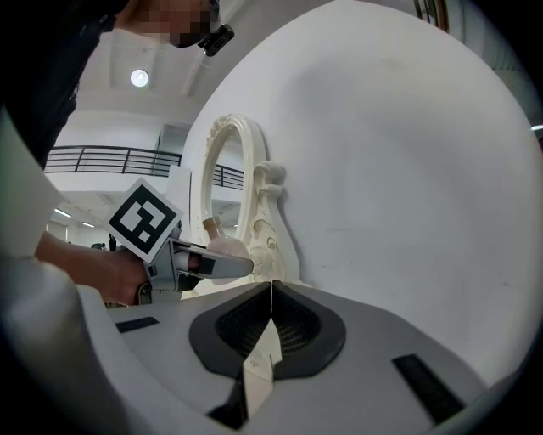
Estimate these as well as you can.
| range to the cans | No cans visible |
| the surface at (383,275) vs the surface at (237,138) nearer | The surface at (383,275) |
| the surface at (330,303) distance from viewpoint | 6 cm |
| bottle in view | Yes |
